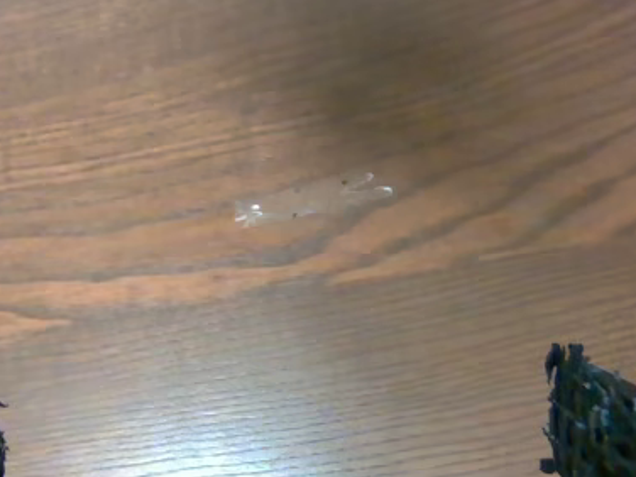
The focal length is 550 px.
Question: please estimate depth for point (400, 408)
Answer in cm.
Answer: 28.1

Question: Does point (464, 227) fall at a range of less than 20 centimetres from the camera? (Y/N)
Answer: N

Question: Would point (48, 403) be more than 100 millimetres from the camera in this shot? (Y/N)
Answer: Y

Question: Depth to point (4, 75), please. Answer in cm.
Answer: 30.0

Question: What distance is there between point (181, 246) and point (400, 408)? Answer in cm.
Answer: 13.9

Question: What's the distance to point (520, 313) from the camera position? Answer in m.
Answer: 0.286

